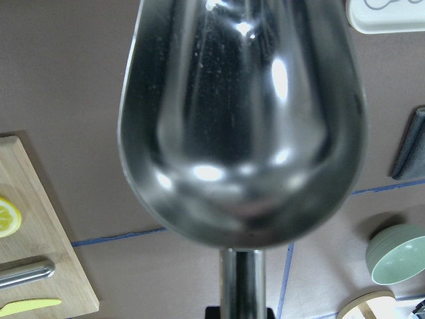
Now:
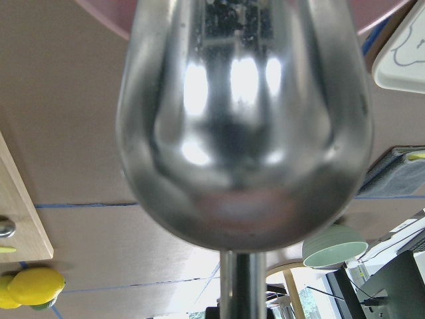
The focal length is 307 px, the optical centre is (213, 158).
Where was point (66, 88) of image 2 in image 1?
[75, 102]
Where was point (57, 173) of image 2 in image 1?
[85, 200]
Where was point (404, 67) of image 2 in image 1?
[379, 10]
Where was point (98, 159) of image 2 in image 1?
[118, 176]
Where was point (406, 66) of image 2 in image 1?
[381, 9]
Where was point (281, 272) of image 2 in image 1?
[357, 308]
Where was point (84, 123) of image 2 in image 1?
[97, 136]
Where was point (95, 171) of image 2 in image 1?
[118, 191]
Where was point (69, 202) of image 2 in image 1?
[102, 235]
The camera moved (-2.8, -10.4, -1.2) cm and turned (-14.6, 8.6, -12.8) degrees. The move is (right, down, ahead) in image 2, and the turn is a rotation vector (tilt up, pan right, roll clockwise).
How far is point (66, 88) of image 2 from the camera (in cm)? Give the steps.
Match in image 1: (75, 102)
Lens distortion: small
Corrected for the turn = (75, 102) rotated by (14.6, -8.6, 12.8) degrees = (26, -36)
Parallax in y = -36 − 88 = -124 px
Pixels from centre = -36 − 158 = -194 px
Depth = (focal length × move down − pixels from centre × move ahead) / parallax = (307 × (-10.4) − (-194) × (-1.2)) / (-124) = (-3192.8 − 232.8) / (-124) = -3425.6 / (-124) = 27.6 cm
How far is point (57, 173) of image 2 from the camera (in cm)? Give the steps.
Match in image 1: (85, 200)
Lens distortion: small
Corrected for the turn = (85, 200) rotated by (14.6, -8.6, 12.8) degrees = (28, 84)
Parallax in y = 84 − 173 = -89 px
Pixels from centre = 84 − 158 = -74 px
Depth = (focal length × move down − pixels from centre × move ahead) / parallax = (307 × (-10.4) − (-74) × (-1.2)) / (-89) = (-3192.8 − 88.8) / (-89) = -3281.6 / (-89) = 36.9 cm
